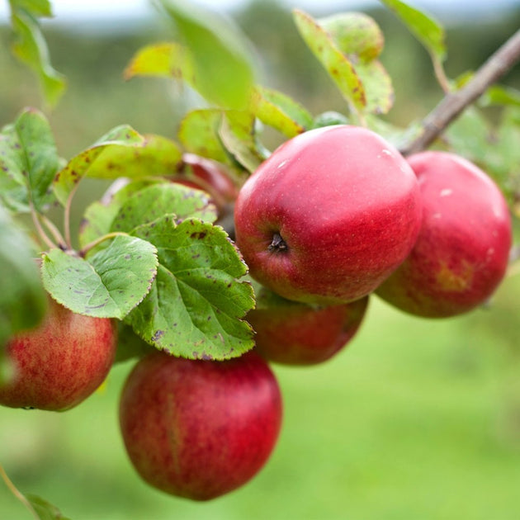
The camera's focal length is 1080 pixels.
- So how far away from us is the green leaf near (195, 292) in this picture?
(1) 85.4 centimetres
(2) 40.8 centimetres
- 2
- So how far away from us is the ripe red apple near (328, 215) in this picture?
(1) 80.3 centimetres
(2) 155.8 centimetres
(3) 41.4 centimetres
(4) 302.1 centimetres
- 3
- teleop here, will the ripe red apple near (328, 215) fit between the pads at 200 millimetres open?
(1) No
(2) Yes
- 2
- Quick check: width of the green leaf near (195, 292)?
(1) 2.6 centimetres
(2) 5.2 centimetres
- 2
